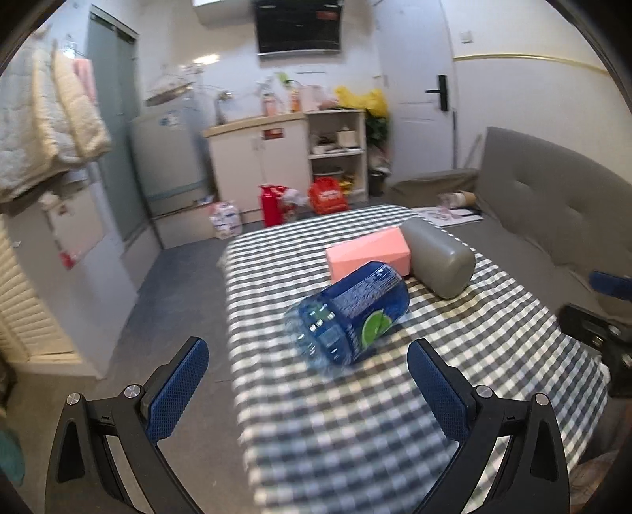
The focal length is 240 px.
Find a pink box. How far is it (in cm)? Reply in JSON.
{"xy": [387, 245], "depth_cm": 27.8}
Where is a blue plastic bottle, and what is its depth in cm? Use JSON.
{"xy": [336, 325], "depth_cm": 18.0}
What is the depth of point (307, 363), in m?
0.221
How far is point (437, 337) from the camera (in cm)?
22.4
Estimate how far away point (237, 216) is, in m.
1.691
